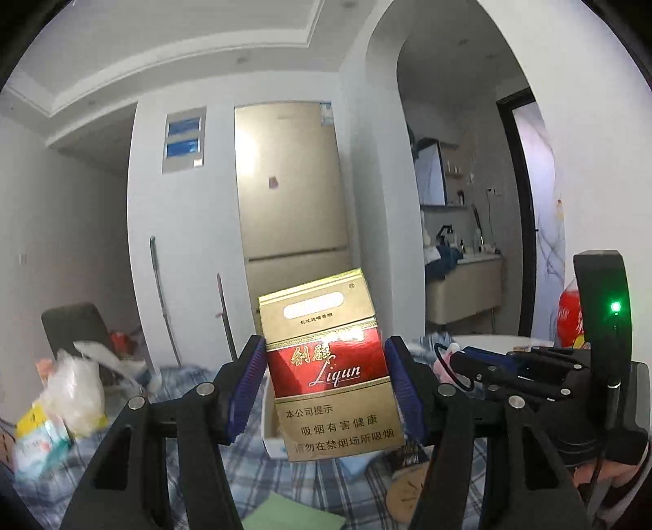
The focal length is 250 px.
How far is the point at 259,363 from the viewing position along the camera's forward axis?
0.102 m

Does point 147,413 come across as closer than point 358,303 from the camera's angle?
Yes

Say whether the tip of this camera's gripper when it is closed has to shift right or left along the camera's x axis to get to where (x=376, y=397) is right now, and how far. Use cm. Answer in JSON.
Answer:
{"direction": "right", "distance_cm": 2.2}

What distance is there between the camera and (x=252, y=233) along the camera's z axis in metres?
1.134

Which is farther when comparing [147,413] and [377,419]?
[377,419]

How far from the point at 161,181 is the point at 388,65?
1.770 m

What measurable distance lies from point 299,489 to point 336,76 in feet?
7.829

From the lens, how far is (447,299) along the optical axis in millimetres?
1493

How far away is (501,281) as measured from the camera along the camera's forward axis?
1.602 metres

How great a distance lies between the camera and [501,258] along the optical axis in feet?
5.159

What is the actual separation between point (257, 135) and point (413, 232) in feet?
3.346

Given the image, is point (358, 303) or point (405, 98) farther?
point (405, 98)

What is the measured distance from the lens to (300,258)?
3.928 ft

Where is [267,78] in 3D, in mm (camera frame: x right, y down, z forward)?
(-462, -1561, 1496)

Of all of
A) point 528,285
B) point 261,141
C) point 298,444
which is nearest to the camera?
point 298,444

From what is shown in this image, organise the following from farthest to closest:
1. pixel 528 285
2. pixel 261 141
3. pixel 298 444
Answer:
pixel 528 285 → pixel 261 141 → pixel 298 444

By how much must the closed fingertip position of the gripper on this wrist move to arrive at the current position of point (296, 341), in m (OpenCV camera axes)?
(-0.013, -0.004, -0.019)

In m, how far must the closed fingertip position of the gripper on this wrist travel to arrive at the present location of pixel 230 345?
1.360

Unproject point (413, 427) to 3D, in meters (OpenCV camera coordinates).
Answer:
(0.031, 0.054, 0.073)

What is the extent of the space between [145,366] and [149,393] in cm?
15.4

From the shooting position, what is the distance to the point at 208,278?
157.4 centimetres

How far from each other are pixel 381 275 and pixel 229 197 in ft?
3.696

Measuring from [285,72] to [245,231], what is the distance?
1489mm

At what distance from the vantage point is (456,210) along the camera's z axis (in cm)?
196.1

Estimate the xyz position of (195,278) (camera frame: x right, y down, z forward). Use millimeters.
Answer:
(-891, 23, 1552)

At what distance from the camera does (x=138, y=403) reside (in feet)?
0.203

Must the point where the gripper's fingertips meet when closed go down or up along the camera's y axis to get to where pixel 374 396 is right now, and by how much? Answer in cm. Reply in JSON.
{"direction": "down", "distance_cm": 1.8}
